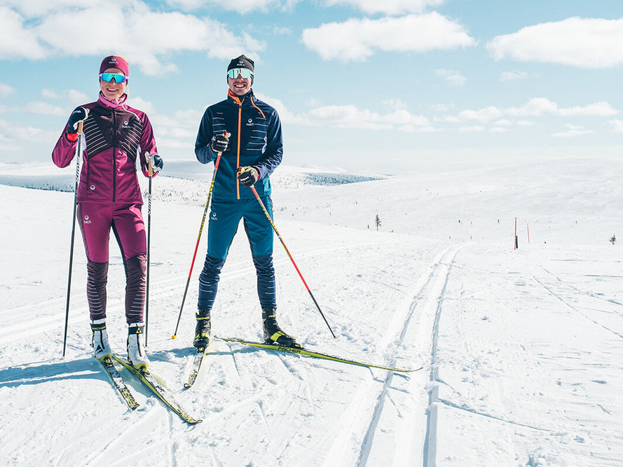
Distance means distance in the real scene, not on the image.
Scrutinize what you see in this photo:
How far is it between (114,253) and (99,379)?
6.62 m

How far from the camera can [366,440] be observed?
2.51 metres

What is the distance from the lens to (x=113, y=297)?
5.61 m

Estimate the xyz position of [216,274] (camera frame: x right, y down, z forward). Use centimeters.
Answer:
(-86, 37, 421)

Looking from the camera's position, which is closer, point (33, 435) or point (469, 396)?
point (33, 435)

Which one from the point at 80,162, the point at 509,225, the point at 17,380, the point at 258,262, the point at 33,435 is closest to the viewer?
the point at 33,435

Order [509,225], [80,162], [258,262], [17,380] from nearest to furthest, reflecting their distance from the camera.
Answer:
[17,380] → [80,162] → [258,262] → [509,225]

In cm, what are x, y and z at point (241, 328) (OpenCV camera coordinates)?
(-70, 92, 460)

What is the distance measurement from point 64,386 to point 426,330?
126 inches

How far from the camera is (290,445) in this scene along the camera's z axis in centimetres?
241

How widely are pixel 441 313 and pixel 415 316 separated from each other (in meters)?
0.37

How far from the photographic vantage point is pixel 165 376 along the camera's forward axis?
3.31m

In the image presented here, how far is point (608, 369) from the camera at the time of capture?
364 cm

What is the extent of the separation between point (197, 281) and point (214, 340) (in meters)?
3.04

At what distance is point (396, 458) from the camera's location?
2.35 metres

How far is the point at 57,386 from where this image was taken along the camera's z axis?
9.63ft

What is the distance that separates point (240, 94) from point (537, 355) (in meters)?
3.17

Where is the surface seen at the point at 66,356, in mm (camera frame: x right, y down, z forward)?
(-1957, 981, 3558)

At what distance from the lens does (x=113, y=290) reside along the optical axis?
5.97 meters

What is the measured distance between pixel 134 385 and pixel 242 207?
1.74 metres

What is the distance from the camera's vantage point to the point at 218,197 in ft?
13.6

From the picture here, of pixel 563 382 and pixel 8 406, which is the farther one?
pixel 563 382
